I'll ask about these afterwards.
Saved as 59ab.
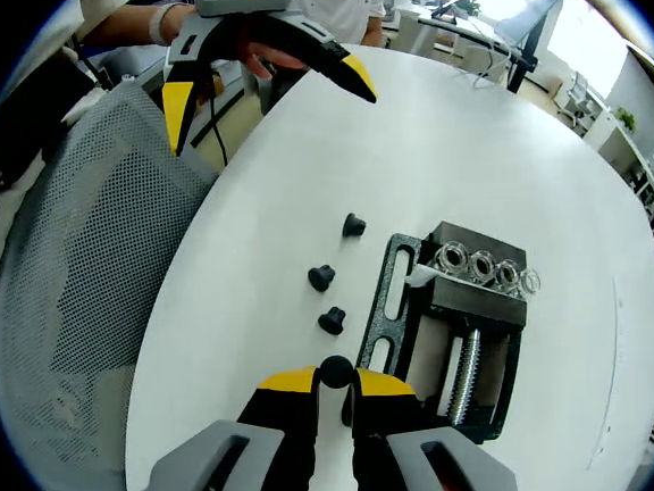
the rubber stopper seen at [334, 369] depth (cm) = 10.8
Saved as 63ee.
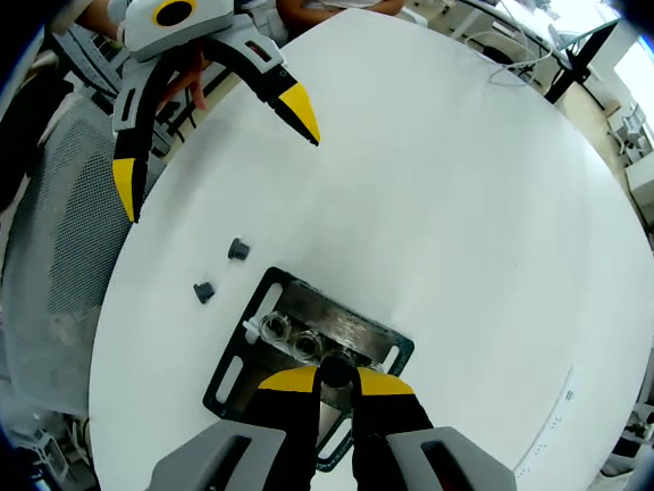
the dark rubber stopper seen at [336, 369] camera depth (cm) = 11.6
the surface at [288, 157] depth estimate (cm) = 22.4
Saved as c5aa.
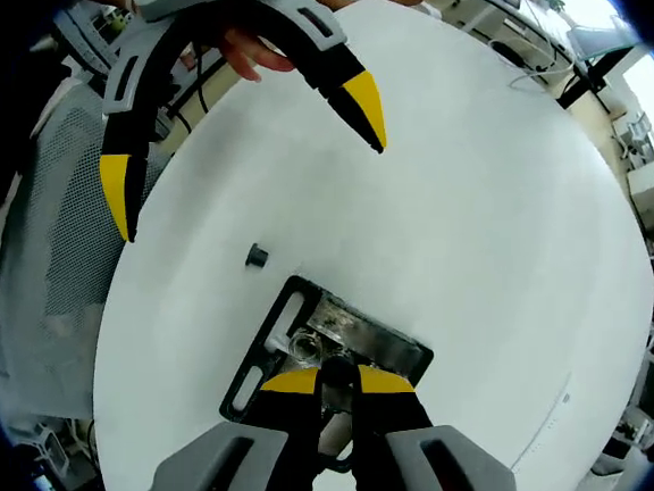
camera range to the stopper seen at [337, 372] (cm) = 11.5
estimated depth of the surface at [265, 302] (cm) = 18.8
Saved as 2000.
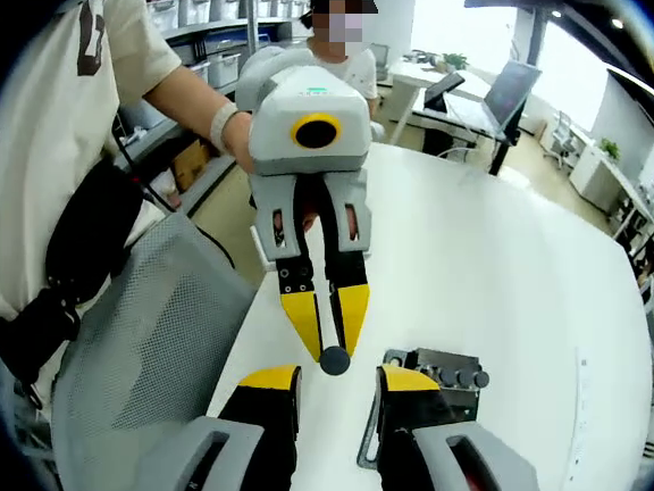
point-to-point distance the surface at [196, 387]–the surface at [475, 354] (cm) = 38.8
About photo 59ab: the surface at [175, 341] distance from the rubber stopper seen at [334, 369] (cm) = 14.0
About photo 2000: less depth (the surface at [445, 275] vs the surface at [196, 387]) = surface at [196, 387]
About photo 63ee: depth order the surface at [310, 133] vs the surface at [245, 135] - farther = surface at [245, 135]
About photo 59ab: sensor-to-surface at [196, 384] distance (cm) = 14.4
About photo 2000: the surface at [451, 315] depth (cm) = 29.5
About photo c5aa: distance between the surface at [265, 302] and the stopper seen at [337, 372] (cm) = 9.4
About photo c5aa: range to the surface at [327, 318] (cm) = 14.5
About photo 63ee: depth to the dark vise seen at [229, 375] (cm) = 17.6
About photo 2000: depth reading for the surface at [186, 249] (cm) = 24.4
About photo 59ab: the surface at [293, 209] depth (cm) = 20.7
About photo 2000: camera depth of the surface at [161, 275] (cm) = 22.1
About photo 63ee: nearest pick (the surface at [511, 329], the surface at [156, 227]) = surface at [511, 329]
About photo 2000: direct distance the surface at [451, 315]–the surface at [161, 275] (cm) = 37.1
